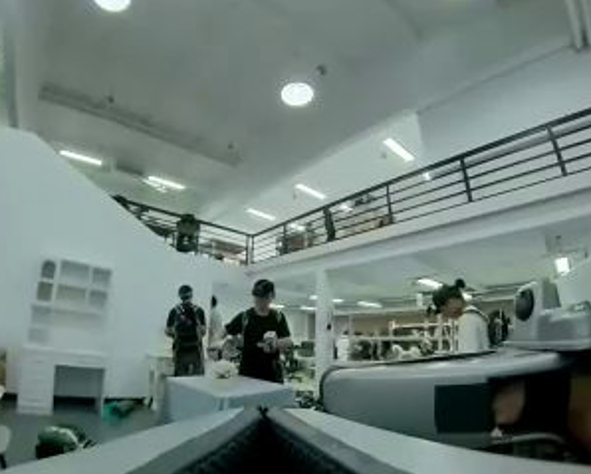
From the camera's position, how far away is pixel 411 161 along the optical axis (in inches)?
312.70

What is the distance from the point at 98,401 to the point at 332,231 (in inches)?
207.66

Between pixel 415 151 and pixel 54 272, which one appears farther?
pixel 415 151

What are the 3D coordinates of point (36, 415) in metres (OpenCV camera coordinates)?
(-2.941, 2.037, 2.361)

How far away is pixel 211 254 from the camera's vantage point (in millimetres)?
7746

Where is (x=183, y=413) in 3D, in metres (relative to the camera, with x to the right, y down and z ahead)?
(-0.811, 1.310, 1.906)

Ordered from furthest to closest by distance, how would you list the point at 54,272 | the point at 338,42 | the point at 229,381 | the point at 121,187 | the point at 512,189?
the point at 121,187, the point at 338,42, the point at 512,189, the point at 54,272, the point at 229,381

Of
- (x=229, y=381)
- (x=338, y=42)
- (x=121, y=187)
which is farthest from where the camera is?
(x=121, y=187)

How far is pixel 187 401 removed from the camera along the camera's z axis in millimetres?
1917

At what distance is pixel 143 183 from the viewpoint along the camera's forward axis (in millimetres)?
9245

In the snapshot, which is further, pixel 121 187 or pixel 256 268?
pixel 121 187

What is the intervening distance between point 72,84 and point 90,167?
10.775 ft

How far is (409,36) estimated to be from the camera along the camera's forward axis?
4.911m

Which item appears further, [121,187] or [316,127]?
[121,187]

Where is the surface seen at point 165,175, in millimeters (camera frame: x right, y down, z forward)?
(-4239, -2091, 9299)

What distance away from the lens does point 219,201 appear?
10.115m

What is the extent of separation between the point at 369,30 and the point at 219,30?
2.695 meters

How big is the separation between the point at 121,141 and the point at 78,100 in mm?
1772

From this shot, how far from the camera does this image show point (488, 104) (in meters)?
4.404

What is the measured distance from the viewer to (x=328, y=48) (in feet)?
17.394

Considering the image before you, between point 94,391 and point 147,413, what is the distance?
89.8 centimetres

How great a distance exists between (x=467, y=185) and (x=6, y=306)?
6.793 metres

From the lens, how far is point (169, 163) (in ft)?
28.581
